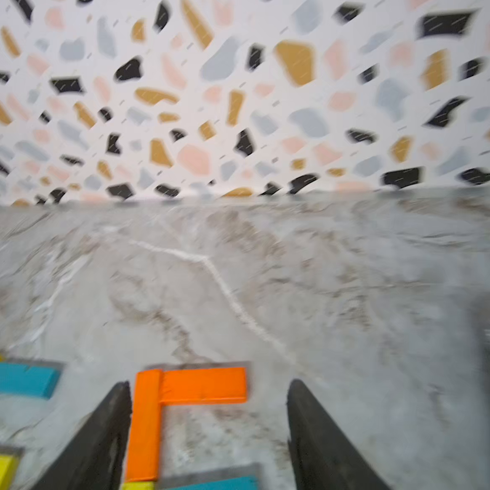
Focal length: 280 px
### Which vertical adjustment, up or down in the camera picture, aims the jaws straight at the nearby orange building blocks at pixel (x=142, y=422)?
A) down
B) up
A

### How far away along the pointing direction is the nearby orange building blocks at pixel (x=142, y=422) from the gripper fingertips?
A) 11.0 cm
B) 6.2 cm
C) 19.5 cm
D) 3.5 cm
A

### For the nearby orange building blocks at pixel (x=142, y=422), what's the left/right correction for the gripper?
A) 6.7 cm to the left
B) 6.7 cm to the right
A

